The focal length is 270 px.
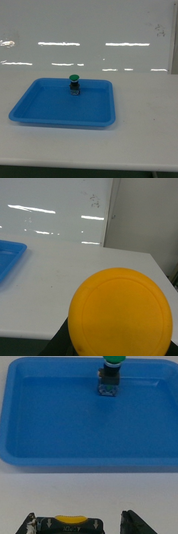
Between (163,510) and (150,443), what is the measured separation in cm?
11.9

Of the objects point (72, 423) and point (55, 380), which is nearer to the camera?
point (72, 423)

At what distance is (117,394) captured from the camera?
52.4 centimetres

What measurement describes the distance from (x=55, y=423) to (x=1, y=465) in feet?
0.388

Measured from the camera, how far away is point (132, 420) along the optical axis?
47.8 centimetres

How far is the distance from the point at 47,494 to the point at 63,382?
0.255 meters

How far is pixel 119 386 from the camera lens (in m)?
0.541

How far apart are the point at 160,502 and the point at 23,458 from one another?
0.641 feet

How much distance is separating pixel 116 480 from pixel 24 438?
6.20 inches

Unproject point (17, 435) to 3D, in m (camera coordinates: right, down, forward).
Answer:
(-0.115, -0.016, 0.426)

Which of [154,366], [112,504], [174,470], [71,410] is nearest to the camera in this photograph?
[112,504]

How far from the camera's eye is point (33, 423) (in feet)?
1.471

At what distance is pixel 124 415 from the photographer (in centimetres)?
48.4

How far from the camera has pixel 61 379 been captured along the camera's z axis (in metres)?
0.537

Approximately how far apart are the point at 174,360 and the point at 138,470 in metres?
0.337

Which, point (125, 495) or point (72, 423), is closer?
point (125, 495)

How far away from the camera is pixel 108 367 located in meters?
0.473

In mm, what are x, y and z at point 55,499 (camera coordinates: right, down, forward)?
(-46, 74, 358)

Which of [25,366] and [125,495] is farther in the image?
[25,366]

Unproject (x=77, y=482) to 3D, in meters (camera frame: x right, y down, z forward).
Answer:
(-0.017, 0.054, 0.381)

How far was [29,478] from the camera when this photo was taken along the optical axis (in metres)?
0.376

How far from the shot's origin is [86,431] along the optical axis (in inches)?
17.64

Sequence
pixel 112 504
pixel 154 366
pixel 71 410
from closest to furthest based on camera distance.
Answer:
pixel 112 504, pixel 71 410, pixel 154 366
